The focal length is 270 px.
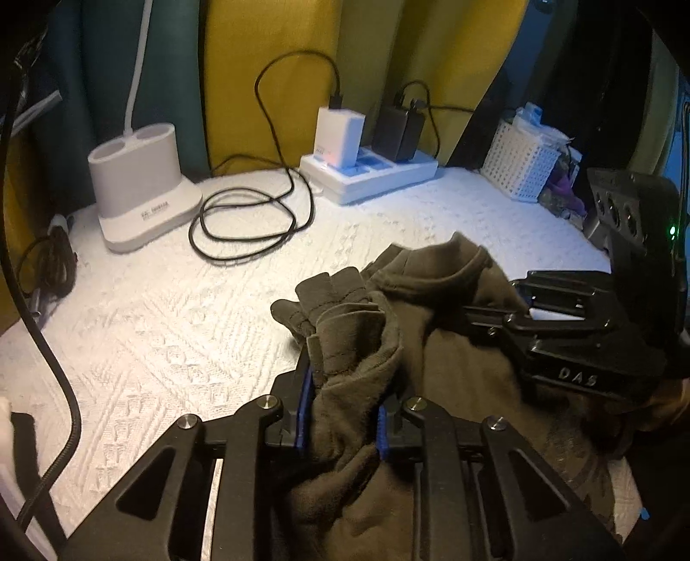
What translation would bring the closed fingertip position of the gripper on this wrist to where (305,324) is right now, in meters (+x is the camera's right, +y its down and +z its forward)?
(-0.017, -0.017, -0.011)

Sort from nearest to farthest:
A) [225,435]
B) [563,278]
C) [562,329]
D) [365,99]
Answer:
[225,435], [562,329], [563,278], [365,99]

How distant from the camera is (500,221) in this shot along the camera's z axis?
301 millimetres

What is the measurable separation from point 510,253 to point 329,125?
236 mm

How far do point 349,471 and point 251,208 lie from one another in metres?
0.214

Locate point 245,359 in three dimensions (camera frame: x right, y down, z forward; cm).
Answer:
(-5.4, 4.1, 13.4)

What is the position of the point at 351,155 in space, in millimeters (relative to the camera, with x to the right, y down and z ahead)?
(8, -129, 244)

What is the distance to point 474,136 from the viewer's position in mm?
345

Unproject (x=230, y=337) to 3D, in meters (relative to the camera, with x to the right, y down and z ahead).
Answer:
(-0.065, 0.030, 0.140)

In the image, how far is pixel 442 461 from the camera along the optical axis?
52 mm

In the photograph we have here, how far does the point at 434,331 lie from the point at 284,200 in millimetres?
178

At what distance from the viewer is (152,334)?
12.7 cm

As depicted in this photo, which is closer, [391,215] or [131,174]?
[131,174]

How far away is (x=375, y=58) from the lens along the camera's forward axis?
0.697 feet

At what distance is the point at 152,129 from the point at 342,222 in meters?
0.208

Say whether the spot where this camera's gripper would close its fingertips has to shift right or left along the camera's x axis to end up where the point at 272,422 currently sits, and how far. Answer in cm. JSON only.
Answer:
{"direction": "left", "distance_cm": 2.2}

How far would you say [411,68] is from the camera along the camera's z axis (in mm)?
242

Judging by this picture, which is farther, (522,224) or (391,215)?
(522,224)

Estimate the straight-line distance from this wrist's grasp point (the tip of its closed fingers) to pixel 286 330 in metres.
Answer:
0.040

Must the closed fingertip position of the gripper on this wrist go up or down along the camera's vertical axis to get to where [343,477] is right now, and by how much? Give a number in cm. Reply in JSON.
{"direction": "down", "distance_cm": 3.5}

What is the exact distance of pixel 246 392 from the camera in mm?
122

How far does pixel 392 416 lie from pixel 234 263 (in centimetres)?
14.8

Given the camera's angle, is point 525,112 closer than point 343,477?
No

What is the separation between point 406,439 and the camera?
6.7 cm

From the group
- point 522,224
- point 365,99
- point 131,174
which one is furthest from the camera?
point 522,224

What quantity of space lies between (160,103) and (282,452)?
0.276 m

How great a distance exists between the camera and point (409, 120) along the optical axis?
244 millimetres
